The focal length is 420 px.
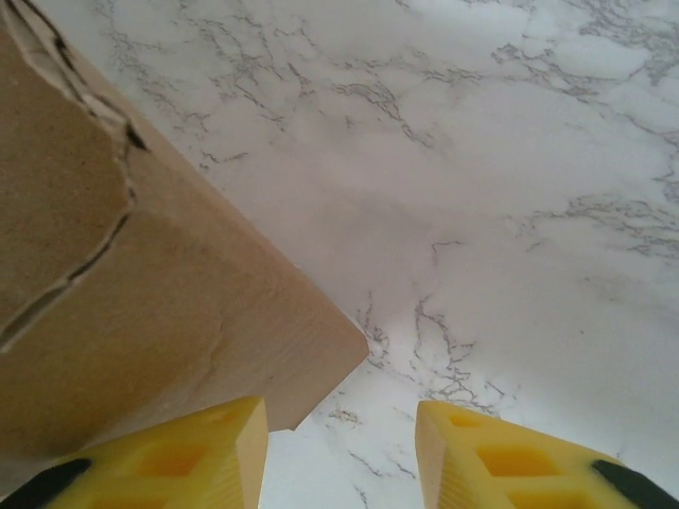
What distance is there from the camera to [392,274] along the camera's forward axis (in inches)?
7.68

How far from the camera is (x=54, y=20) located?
308mm

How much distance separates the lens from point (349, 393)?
0.610ft

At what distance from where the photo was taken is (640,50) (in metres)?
0.194

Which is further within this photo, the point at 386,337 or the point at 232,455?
the point at 386,337

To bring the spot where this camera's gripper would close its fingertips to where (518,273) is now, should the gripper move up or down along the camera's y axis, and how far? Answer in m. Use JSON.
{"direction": "up", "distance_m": 0.029}

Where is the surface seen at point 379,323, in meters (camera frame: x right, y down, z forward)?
(0.018, 0.030, 0.191)

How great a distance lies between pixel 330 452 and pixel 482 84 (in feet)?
0.624

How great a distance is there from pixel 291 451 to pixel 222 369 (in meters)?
0.109

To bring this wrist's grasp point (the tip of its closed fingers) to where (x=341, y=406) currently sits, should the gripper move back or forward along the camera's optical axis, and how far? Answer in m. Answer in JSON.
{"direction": "forward", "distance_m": 0.092}

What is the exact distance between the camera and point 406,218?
7.89 inches

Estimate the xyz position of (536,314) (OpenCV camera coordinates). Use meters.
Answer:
(0.083, 0.024, 0.175)

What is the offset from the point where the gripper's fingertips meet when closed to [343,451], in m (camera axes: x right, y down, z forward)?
(0.001, 0.048, 0.087)

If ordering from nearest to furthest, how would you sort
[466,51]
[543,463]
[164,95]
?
[543,463], [466,51], [164,95]

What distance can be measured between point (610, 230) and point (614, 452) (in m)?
0.088

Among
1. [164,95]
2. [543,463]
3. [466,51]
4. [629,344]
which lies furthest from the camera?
[164,95]

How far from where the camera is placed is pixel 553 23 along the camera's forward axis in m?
0.208

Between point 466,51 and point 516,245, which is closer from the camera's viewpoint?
point 516,245

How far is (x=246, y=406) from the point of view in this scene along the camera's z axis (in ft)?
0.276

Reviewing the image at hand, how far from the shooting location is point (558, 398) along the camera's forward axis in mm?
165

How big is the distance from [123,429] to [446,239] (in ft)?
0.495

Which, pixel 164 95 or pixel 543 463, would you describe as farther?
pixel 164 95

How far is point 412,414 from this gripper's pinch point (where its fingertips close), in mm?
95

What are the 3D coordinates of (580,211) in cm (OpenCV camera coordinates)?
(10.6, -2.0, 18.2)

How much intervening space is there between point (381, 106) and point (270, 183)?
72 mm

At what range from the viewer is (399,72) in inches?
8.77

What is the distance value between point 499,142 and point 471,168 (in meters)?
0.018
